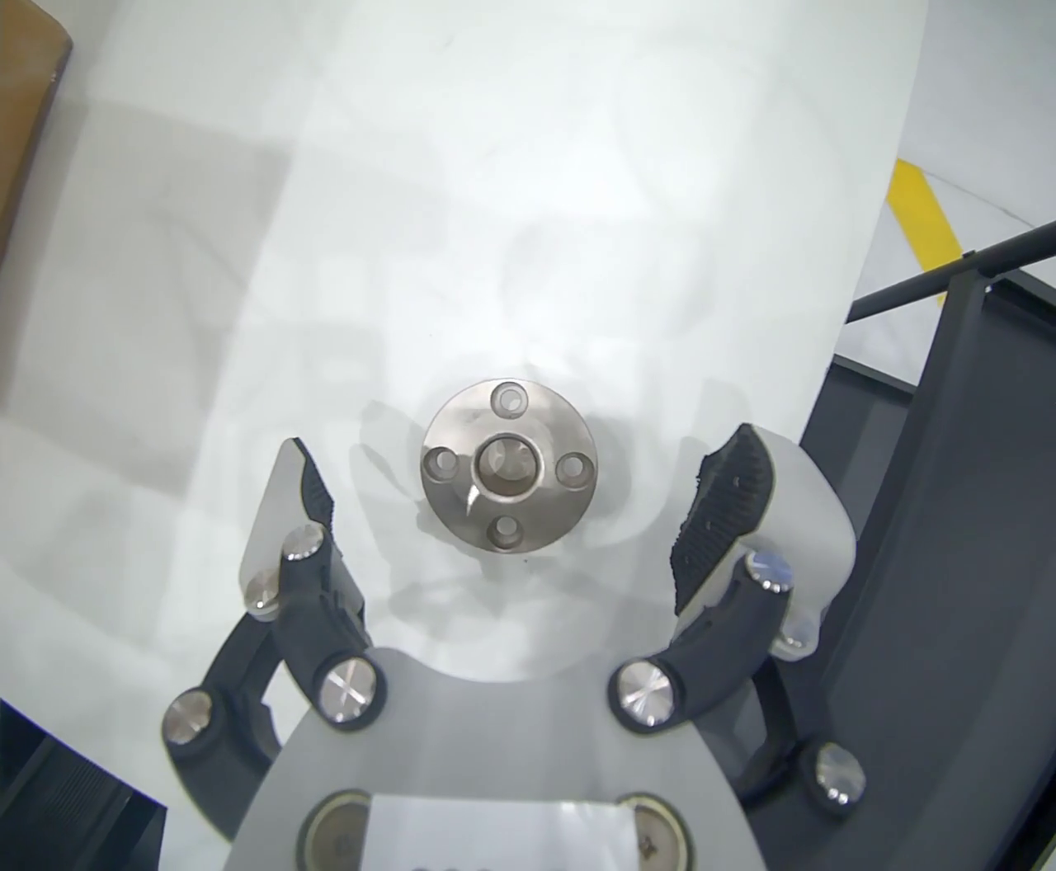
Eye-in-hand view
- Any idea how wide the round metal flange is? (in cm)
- Close to 5.6 centimetres.
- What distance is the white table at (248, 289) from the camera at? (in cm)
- The white table sits about 15.3 centimetres away.
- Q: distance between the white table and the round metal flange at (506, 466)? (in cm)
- My estimate is 12.4 centimetres.
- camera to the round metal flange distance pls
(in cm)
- It's roughly 12.5 centimetres from the lens.
